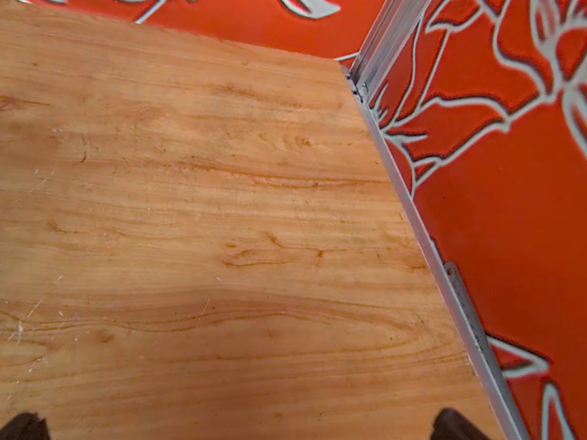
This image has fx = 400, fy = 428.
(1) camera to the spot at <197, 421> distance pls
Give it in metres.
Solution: 0.223 m.
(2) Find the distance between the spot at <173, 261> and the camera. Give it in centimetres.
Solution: 27.2 cm.
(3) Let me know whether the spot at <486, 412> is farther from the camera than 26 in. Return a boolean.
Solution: False
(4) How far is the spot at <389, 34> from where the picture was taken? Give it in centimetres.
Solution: 51.2 cm.
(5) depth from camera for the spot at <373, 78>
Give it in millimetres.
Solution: 551 mm.
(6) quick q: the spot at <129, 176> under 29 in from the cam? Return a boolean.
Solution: True
